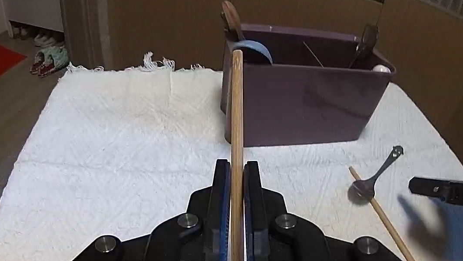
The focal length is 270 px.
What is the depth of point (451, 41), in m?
0.620
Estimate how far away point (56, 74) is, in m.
1.192
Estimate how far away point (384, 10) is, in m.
0.659
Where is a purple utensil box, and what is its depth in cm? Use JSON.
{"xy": [304, 98], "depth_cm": 26.1}
